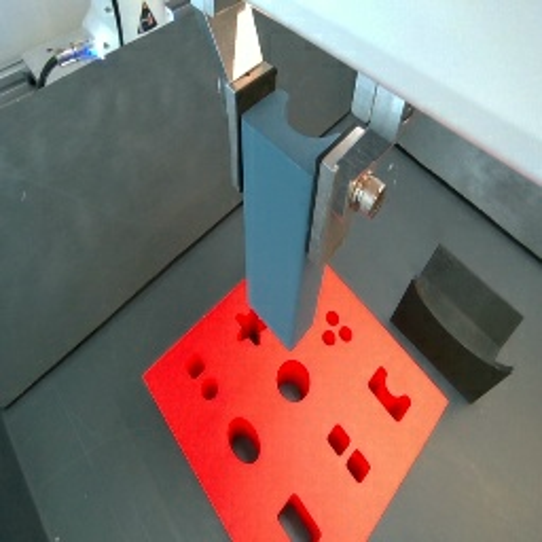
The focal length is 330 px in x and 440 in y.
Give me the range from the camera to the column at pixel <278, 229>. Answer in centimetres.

14.0cm

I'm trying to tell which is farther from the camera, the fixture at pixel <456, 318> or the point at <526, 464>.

The fixture at pixel <456, 318>

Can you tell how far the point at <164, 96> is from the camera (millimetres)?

430mm

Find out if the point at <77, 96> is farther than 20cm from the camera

Yep

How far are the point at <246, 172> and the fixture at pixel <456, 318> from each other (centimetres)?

40.3cm

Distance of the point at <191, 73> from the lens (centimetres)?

44.7cm

